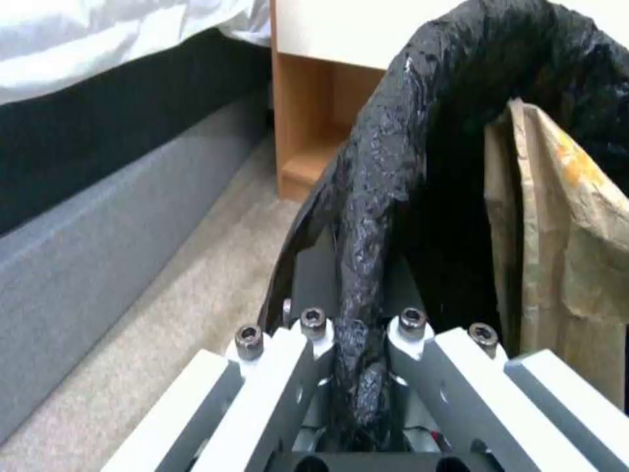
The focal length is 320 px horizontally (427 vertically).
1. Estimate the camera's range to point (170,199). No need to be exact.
About 64 cm.
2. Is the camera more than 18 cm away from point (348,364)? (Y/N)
N.
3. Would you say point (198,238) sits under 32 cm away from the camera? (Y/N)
N.
